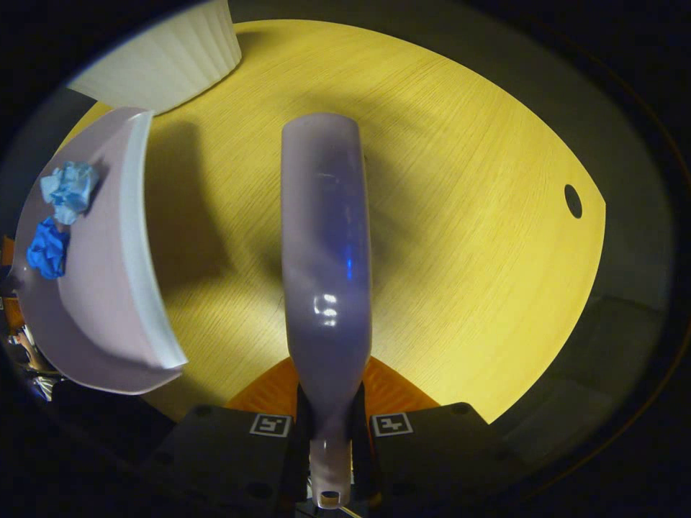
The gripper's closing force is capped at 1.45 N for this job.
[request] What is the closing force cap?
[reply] 1.45 N
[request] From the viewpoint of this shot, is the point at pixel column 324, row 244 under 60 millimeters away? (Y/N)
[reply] N
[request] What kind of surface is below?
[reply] It is a yellow tabletop with a wood-grain look.
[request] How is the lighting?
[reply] The middle of the view is lit, while the edges are very dark.
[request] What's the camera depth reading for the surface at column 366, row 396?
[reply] Looking through the camera, the surface at column 366, row 396 is about 88 millimeters away.
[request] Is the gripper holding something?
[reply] Yes, it is holding a pale, glossy handle-like object.
